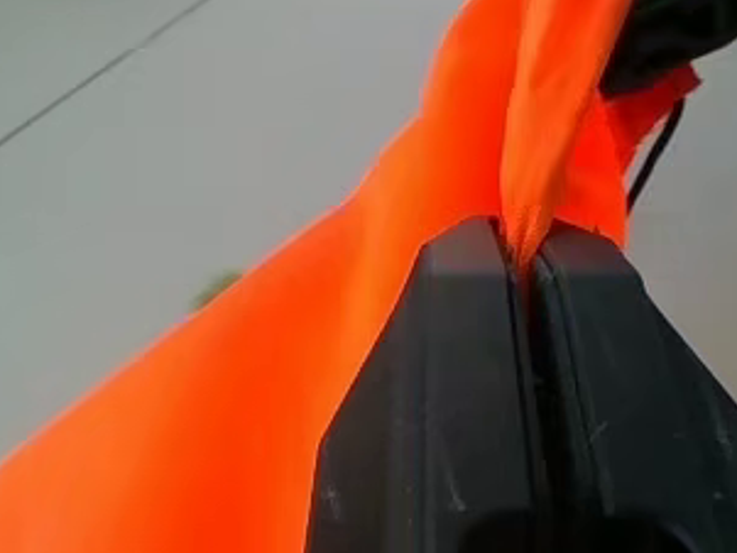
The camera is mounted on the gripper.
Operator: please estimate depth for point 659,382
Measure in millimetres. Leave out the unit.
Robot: 68
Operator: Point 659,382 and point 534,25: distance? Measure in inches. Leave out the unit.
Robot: 2.2
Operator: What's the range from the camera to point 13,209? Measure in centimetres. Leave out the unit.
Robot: 33.2
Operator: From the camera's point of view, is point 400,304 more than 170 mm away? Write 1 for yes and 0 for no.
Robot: 0
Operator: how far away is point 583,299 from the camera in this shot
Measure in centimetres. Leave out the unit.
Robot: 7.4
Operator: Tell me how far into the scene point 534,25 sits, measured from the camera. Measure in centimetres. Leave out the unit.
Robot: 11.0
